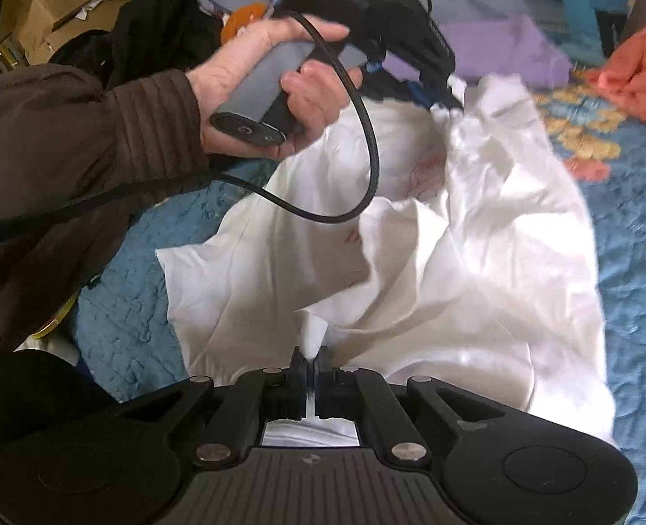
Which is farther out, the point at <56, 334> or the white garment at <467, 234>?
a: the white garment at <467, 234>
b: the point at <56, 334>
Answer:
b
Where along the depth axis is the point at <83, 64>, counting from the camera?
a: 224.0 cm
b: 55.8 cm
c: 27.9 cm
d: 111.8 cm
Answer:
b
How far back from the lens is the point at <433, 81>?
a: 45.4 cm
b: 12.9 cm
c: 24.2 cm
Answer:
c
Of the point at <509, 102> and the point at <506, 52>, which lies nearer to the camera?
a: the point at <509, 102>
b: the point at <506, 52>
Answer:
a
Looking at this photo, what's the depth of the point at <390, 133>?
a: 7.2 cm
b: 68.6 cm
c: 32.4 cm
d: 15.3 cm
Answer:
c
